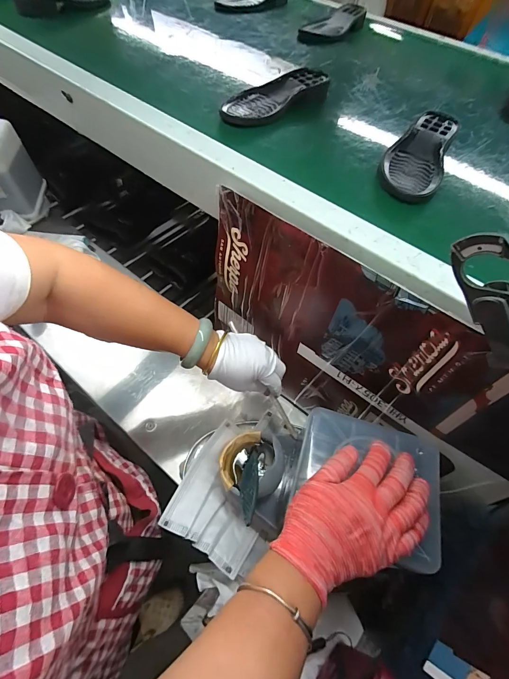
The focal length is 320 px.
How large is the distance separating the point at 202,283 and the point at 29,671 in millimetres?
628

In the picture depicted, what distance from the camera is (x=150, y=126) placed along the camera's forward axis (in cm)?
42.3

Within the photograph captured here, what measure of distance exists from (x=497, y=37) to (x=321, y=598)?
167.0 centimetres

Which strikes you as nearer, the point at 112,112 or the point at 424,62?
the point at 112,112

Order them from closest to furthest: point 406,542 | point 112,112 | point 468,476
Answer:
point 406,542 < point 468,476 < point 112,112

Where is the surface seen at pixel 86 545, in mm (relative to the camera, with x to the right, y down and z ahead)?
(-135, 165, 257)

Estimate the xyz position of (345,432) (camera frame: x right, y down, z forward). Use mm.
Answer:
(104, 106, 366)

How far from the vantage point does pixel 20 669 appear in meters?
0.162

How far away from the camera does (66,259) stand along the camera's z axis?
328 millimetres

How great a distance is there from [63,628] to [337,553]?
0.206 metres

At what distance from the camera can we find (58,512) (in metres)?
0.231

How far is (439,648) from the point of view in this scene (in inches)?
10.23

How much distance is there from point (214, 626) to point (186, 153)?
481 millimetres

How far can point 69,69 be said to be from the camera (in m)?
0.498

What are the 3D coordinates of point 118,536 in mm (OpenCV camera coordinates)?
(-137, 199, 324)

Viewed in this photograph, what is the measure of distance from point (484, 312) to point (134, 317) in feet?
1.106

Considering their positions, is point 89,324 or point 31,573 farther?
point 89,324

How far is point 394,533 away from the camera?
0.945ft

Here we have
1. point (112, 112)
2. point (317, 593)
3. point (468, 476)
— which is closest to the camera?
point (317, 593)

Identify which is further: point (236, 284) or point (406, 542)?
point (236, 284)

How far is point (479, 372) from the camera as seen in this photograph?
0.301m

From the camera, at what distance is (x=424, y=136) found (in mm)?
465

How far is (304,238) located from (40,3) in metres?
0.805
